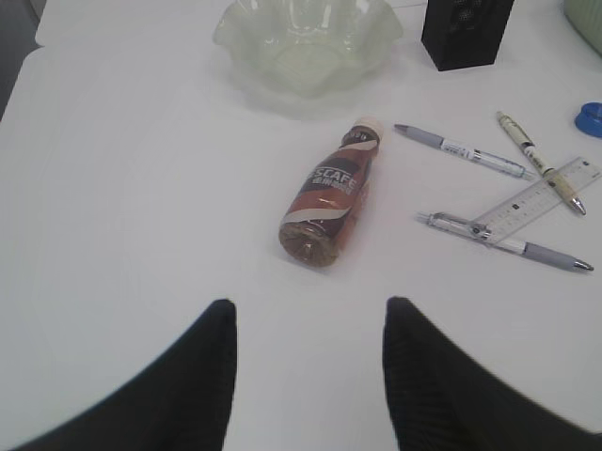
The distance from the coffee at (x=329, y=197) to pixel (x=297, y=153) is 12.9 cm.
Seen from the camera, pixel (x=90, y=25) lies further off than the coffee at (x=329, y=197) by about 28.8 cm.
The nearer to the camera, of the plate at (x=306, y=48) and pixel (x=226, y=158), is pixel (x=226, y=158).
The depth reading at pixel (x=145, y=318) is 38.5 cm.
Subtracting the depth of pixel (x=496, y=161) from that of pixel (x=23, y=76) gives 12.8 cm.
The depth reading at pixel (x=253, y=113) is 54.2 cm.
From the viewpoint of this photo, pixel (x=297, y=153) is 49.9 cm away.
